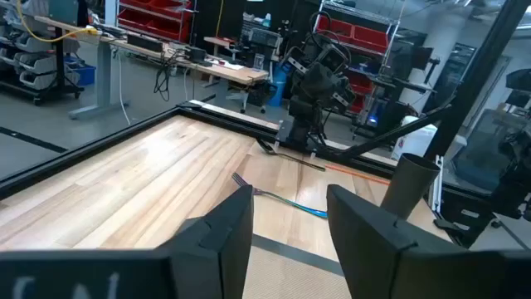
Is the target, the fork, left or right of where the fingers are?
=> right
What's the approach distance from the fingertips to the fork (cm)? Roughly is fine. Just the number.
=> 34
